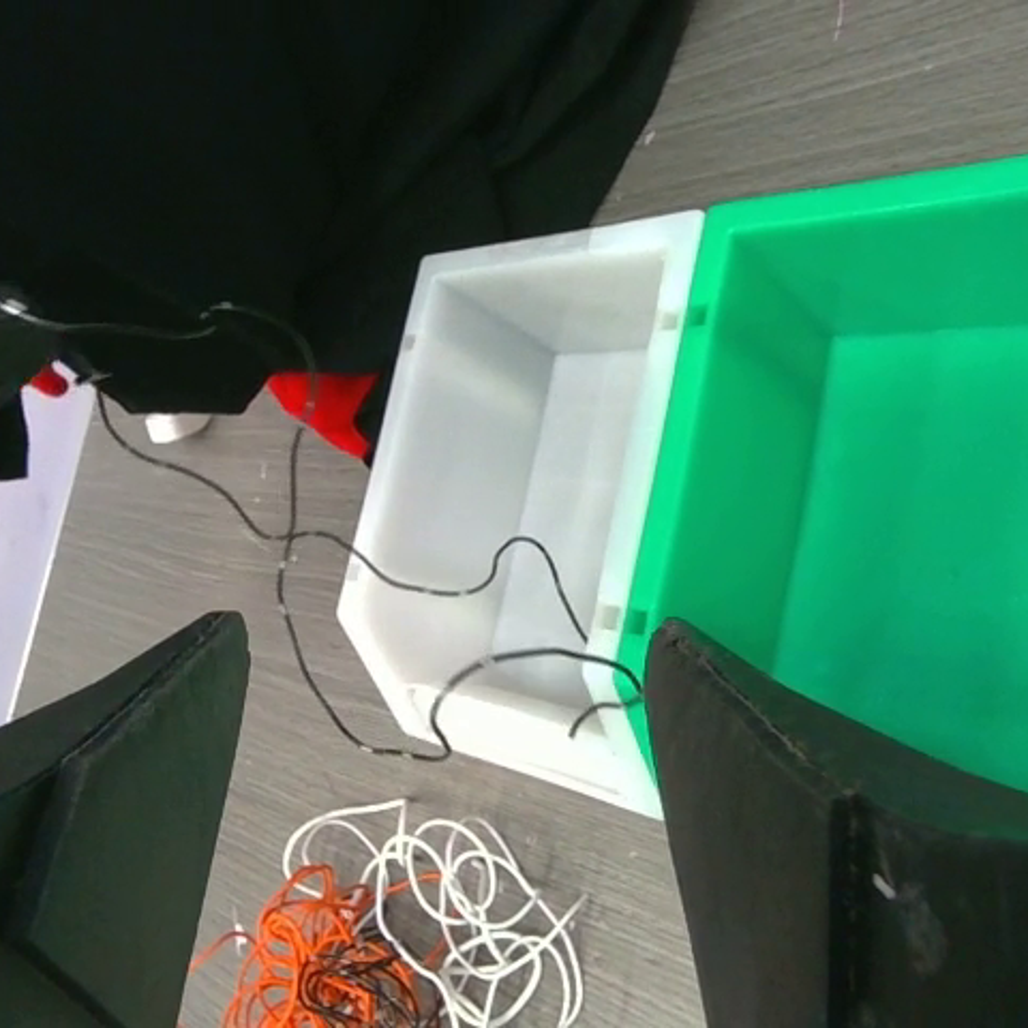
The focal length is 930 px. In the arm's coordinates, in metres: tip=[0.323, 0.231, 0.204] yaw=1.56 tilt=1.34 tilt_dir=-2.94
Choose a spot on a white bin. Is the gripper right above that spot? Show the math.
White bin: at (527, 397)
Going straight down, the gripper lands at: (858, 760)
Offset right in the picture ≈ -0.105 m
Offset up in the picture ≈ 0.157 m
Picture right, in the arm's axes = (cos(yaw), sin(yaw)) = (cos(1.56), sin(1.56)) = (0.011, 1.000)
Picture up, in the arm's axes = (-sin(yaw), cos(yaw)) = (-1.000, 0.011)
Move = offset right × picture right + offset up × picture up = -0.105 × (0.011, 1.000) + 0.157 × (-1.000, 0.011) = (-0.158, -0.103) m
New position = tip + move = (0.323, 0.231) + (-0.158, -0.103) = (0.165, 0.128) m
Distance to move = √((-0.158)² + (-0.103)²) = 0.189 m
Lined up (within 0.02 m)? 0.189 ≥ 0.02, so no
